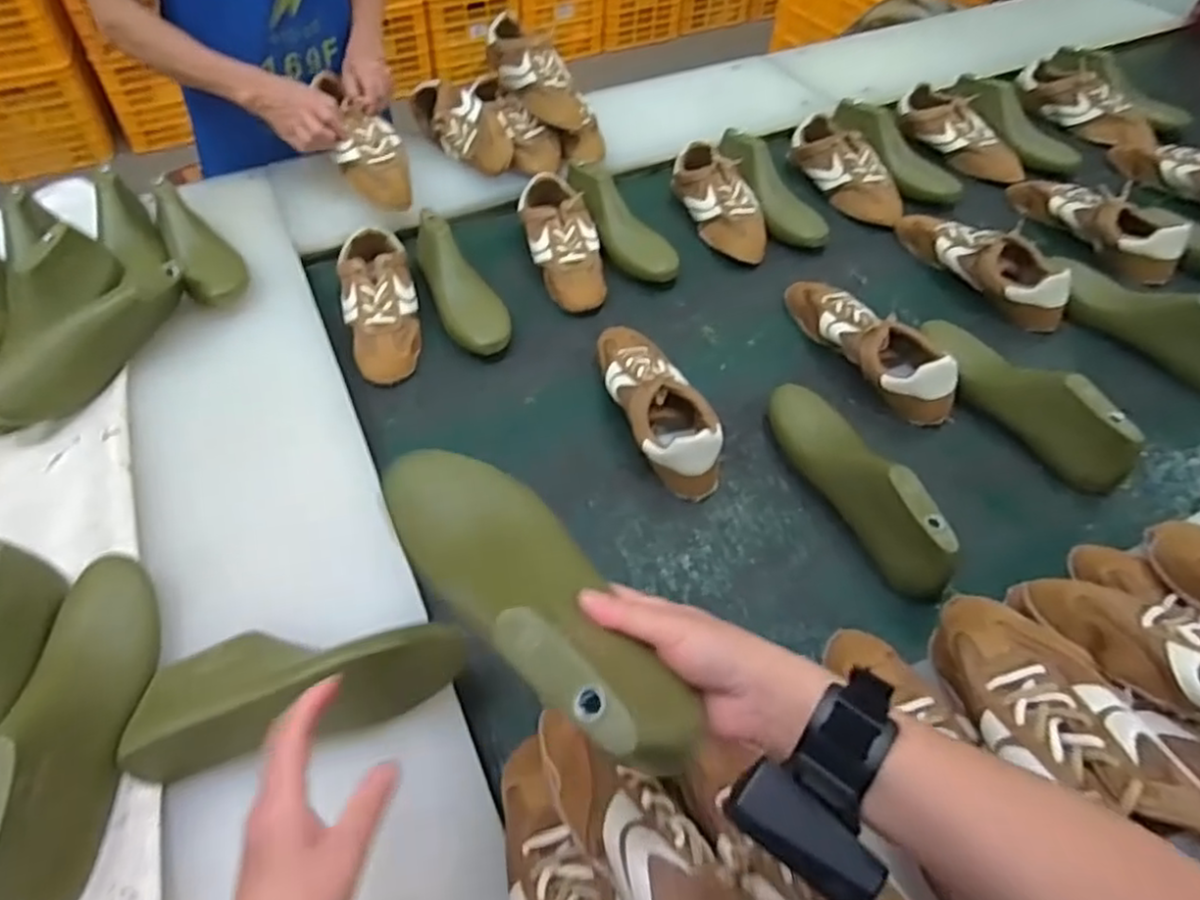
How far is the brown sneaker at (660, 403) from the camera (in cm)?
82.7
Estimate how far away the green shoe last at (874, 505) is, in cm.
73.2
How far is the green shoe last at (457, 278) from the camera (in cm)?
97.3
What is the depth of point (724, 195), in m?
1.061
